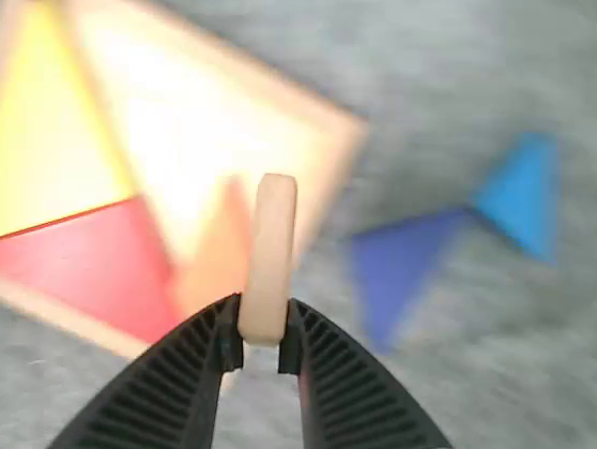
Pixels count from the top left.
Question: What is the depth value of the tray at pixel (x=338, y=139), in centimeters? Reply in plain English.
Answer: Seen from the camera, the tray at pixel (x=338, y=139) lies at a depth of 17.2 centimeters.

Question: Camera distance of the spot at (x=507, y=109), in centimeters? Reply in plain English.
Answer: The distance between the lens and the spot at (x=507, y=109) is 17.7 centimeters.

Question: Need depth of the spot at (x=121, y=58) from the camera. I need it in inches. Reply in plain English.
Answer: The spot at (x=121, y=58) lies at roughly 6.6 inches from the camera.

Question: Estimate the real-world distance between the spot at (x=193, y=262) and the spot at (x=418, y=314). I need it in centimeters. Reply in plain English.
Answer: The spot at (x=418, y=314) lies at a distance from the spot at (x=193, y=262) of about 9.2 centimeters.

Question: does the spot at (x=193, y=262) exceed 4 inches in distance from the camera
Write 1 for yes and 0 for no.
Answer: 1

